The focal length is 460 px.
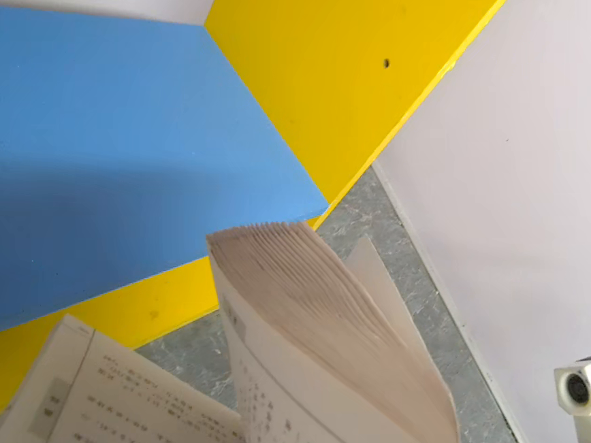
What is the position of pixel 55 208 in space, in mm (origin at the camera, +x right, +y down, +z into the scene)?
(-131, -4, 322)

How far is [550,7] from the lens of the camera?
575 mm

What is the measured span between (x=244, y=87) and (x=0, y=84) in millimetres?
180

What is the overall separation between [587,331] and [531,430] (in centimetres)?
16.8

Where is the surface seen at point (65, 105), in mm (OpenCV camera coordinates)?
(-141, -69, 370)

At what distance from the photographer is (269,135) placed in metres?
0.452

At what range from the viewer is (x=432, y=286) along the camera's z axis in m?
0.675

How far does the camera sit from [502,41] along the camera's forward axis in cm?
63.1

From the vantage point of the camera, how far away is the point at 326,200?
437 millimetres

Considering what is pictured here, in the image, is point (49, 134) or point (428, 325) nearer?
point (49, 134)

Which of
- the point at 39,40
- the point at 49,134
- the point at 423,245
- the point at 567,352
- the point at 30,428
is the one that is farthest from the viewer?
the point at 423,245

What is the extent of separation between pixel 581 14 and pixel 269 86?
42.0 centimetres

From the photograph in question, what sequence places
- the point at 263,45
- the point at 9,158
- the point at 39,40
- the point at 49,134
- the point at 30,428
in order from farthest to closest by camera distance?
the point at 263,45 → the point at 39,40 → the point at 49,134 → the point at 9,158 → the point at 30,428

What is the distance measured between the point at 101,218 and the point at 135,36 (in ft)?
0.577

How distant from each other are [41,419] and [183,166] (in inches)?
9.34

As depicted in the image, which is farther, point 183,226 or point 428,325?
point 428,325

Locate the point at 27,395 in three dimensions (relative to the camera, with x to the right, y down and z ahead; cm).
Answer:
(-8.0, 5.3, 17.2)

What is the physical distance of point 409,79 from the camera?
34.8 cm

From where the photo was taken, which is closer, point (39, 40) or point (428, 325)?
point (39, 40)

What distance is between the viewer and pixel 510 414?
0.622 m

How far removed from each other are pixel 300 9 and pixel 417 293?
0.393 metres

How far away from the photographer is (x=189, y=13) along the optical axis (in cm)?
56.4

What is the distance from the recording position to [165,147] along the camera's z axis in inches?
15.22
